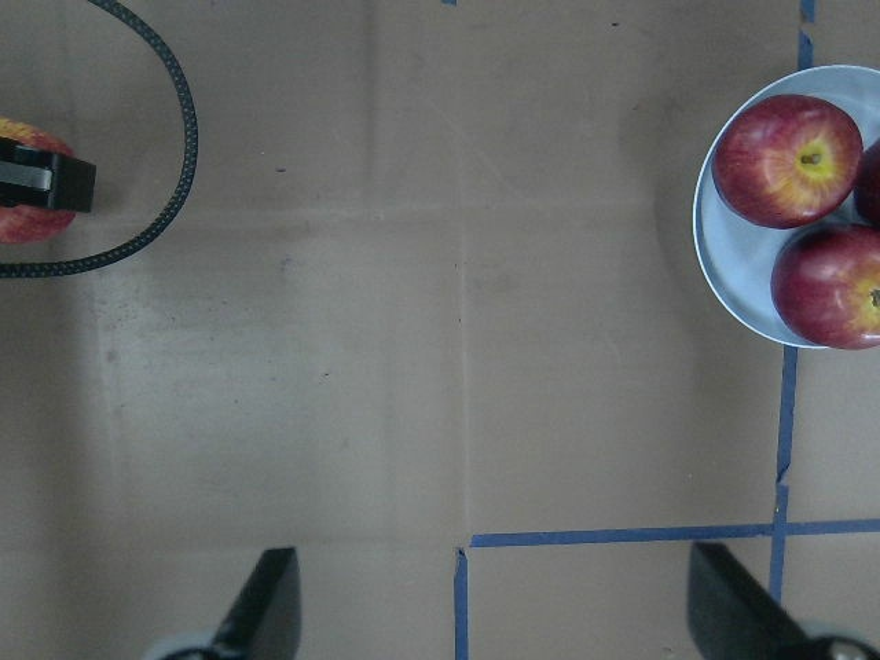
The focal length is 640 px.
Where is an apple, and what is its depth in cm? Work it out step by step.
Position in the image: (787, 158)
Opposite edges: (769, 228), (802, 95)
Apparent size = √((802 - 769)² + (228 - 95)²) = 137 px
Physical size ≈ 7.7 cm
Depth = focal length · physical size / apparent size = 640 · 7.7 / 137 = 36.0 cm
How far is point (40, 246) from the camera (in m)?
0.433
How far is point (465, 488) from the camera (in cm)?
47.0
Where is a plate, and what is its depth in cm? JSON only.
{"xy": [737, 250], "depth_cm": 44.0}
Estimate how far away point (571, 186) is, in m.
0.436
